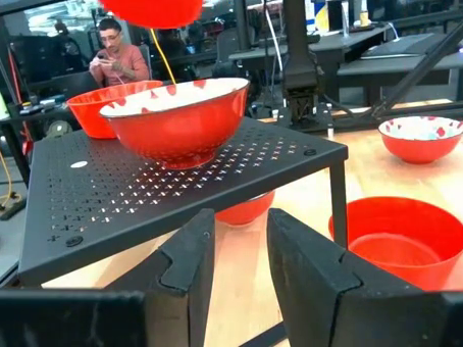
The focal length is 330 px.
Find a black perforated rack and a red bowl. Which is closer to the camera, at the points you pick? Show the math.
Black perforated rack: at (109, 200), depth ≈ 23.2 cm
Red bowl: at (435, 141), depth ≈ 48.4 cm
Compare the depths: 23.2 < 48.4
Closer: black perforated rack
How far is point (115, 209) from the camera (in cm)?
21.7
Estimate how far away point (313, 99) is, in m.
0.706
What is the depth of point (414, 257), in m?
0.341
